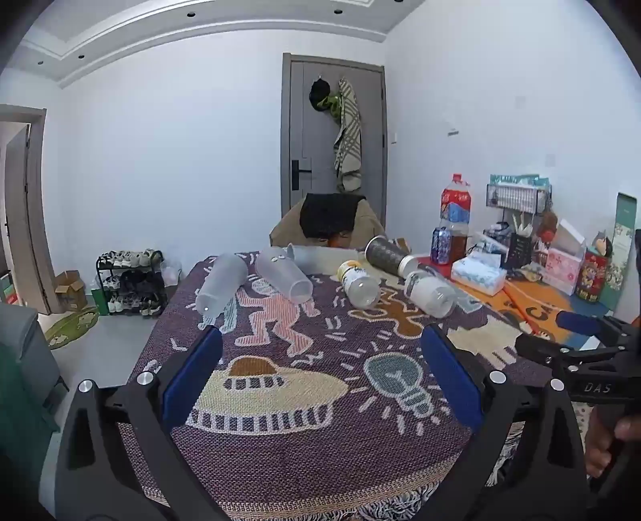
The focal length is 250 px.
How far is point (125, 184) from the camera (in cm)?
152.3
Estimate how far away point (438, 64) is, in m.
1.09
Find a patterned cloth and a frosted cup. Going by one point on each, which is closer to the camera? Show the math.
Patterned cloth: pixel (321, 414), depth ≈ 24.4 cm
Frosted cup: pixel (275, 266), depth ≈ 54.5 cm
Compare the depths: 24.4 < 54.5
Closer: patterned cloth
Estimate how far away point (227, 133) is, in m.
1.65
